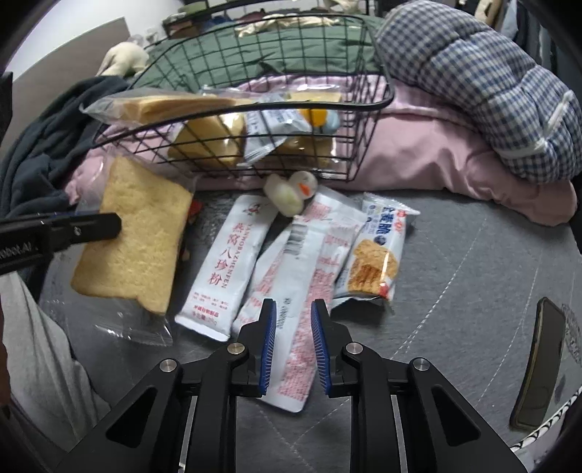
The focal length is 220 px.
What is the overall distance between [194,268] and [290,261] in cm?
10.1

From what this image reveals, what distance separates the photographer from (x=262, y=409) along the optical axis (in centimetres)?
14.2

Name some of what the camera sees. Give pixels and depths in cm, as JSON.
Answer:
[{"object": "sachets", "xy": [225, 261], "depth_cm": 19.0}]

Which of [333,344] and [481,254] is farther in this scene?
[481,254]

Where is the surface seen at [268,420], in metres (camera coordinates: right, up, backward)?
(-0.019, -0.139, -0.137)

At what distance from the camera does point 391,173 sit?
0.218 meters

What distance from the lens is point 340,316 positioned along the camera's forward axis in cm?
17.7

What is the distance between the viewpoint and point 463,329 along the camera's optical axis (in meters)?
0.154

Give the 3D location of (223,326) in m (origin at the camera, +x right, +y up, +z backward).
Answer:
(-0.054, -0.063, -0.162)

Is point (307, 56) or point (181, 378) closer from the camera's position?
point (181, 378)

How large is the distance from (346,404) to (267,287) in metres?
0.115

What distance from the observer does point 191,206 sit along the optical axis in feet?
0.715

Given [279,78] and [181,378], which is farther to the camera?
[279,78]

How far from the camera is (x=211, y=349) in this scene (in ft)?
0.549

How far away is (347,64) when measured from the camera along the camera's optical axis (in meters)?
0.258

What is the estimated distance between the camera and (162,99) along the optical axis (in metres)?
0.126

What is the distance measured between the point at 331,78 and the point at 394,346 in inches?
14.33

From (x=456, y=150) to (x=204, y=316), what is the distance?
329 mm
